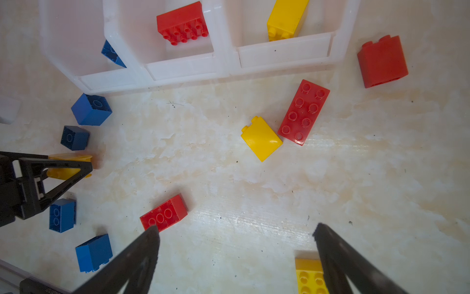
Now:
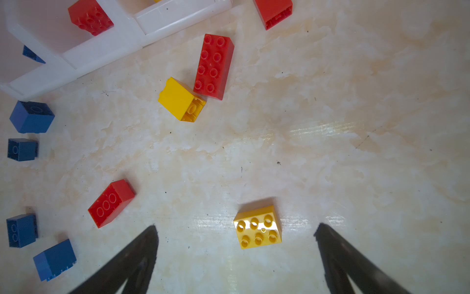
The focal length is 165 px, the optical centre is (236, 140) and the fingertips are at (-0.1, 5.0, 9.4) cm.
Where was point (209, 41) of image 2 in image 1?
[307, 89]
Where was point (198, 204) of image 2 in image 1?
[254, 238]
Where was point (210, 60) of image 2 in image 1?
[304, 109]
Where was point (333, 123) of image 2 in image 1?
[419, 200]
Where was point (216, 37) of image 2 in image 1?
[316, 88]
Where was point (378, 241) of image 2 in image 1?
out of view
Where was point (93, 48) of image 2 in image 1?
[181, 66]
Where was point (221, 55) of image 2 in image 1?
[318, 107]
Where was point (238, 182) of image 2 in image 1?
[301, 229]
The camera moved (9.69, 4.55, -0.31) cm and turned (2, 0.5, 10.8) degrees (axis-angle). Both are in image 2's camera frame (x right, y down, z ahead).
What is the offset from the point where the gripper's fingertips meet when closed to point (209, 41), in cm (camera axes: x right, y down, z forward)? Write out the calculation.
In image 1: (307, 89)
Lens distortion: small
With the camera's turn undone = (307, 89) rotated by (-2, -0.5, -10.8) degrees = (294, 83)
Parallax in x = 294 - 209 = 85 px
Pixels from centre = 294 - 236 = 58 px
Depth = (focal length * move right - pixels from centre * move ahead) / parallax = (165 * 9.69 - 58 * (-0.31)) / 85 = (1598.85 - (-17.98)) / 85 = 1616.83 / 85 = 19.0 cm
Right of the camera: about -3.2 cm
Down from the camera: about -10.6 cm
Offset = (right, down, depth) - fingertips = (-3.2, -10.6, 19.0) - (-0.1, 5.0, 9.4) = (-3.1, -15.6, 9.6) cm
Between the fingers? no
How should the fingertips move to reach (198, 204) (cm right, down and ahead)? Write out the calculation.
In image 1: (254, 238)
Lens distortion: small
With the camera's turn undone = (254, 238) rotated by (-2, -0.5, -10.8) degrees = (272, 241)
Parallax in x = 272 - 198 = 74 px
Pixels from centre = 272 - 236 = 36 px
Depth = (focal length * move right - pixels from centre * move ahead) / parallax = (165 * 9.69 - 36 * (-0.31)) / 74 = (1598.85 - (-11.16)) / 74 = 1610.01 / 74 = 21.8 cm
Right of the camera: about -5.1 cm
Down from the camera: about 7.9 cm
Offset = (right, down, depth) - fingertips = (-5.1, 7.9, 21.8) - (-0.1, 5.0, 9.4) = (-5.0, 2.9, 12.4) cm
Between the fingers? no
